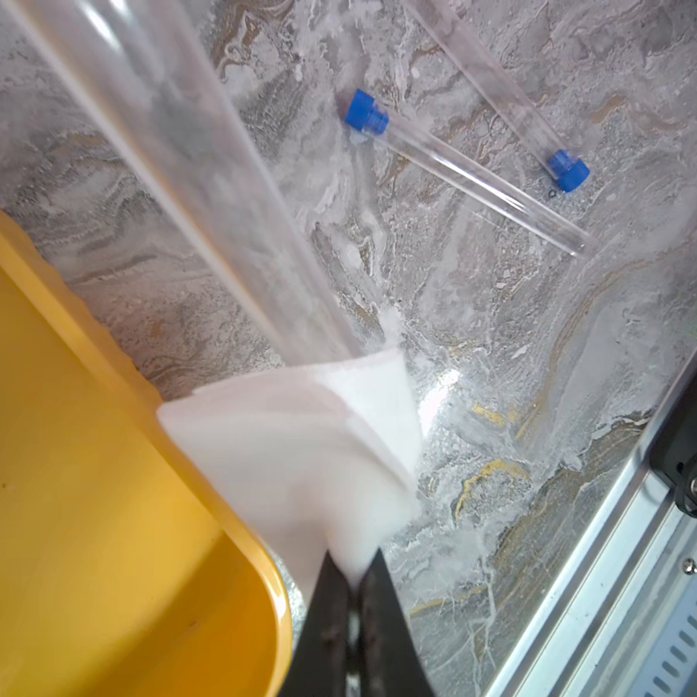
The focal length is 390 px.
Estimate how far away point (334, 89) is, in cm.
20.2
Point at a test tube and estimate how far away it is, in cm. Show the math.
Position in the image: (407, 139)
Edge pixels: (350, 104), (586, 252)
Size in pixels = sqrt((586 - 350)^2 + (252 - 104)^2) = 279 px
Real size ≈ 15.8 cm
Depth = focal length * real size / size in pixels = 390 * 15.8 / 279 = 22.1 cm
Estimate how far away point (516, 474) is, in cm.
23.2
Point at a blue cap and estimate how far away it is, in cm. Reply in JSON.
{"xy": [365, 117], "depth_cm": 19.4}
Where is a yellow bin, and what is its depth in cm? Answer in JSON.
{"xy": [28, 555], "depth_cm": 17.3}
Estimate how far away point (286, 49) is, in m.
0.196
